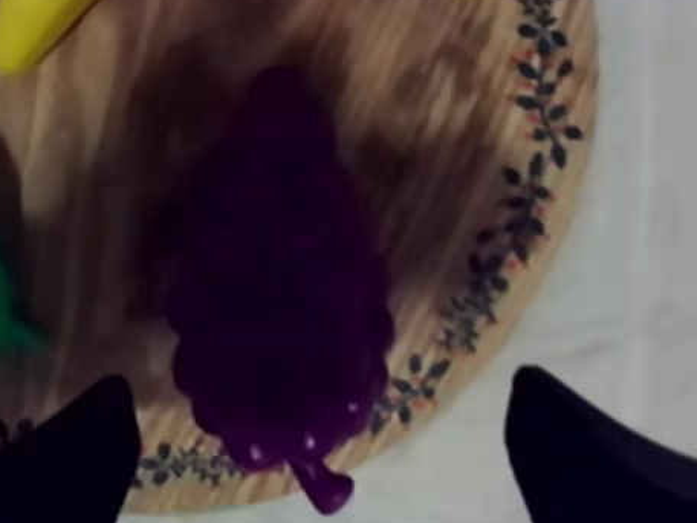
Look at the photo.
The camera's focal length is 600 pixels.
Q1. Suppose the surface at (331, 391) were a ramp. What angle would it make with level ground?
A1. roughly 7 degrees

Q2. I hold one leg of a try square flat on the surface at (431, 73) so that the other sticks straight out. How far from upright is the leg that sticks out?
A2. roughly 7 degrees

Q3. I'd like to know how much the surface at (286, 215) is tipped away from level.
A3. roughly 24 degrees

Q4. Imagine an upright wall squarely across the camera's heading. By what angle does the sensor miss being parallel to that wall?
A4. roughly 66 degrees

